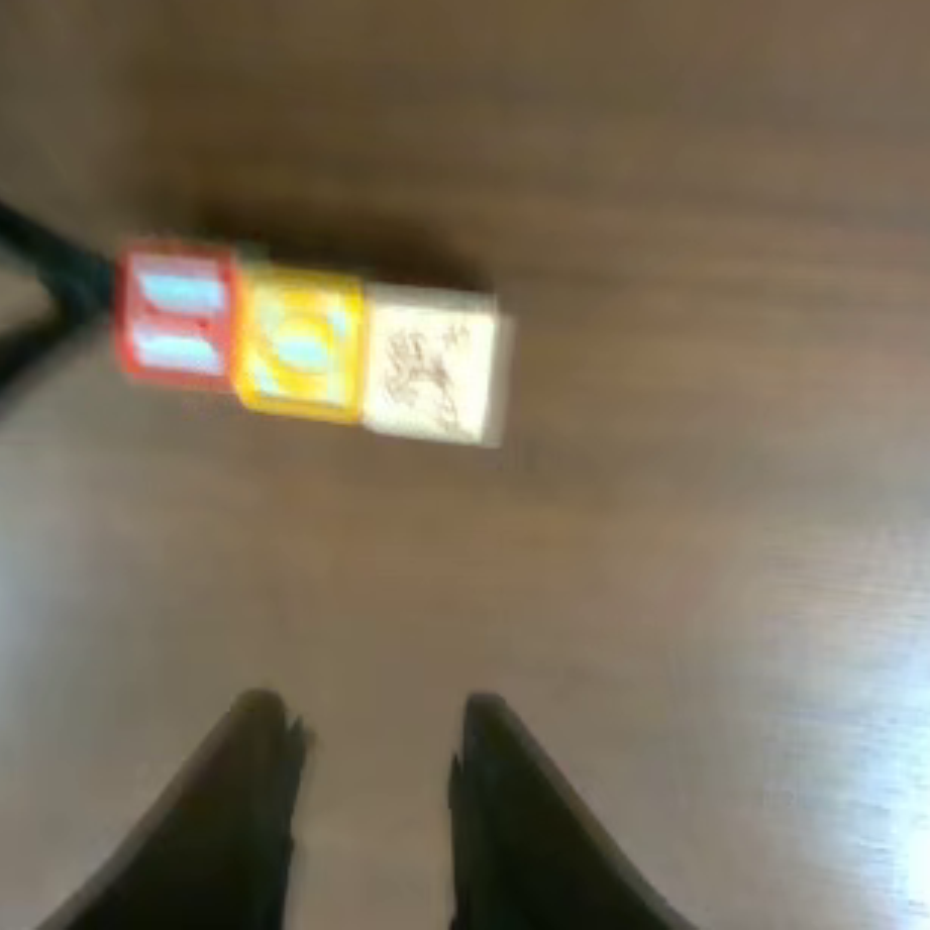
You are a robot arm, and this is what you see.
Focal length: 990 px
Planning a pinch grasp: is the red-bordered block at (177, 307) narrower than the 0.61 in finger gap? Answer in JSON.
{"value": false}

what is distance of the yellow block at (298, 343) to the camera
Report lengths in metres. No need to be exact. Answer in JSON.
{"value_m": 0.23}

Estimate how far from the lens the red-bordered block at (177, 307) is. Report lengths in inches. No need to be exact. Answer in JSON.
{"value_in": 9}

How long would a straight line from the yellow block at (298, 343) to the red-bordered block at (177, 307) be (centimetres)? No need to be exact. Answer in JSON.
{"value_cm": 3}

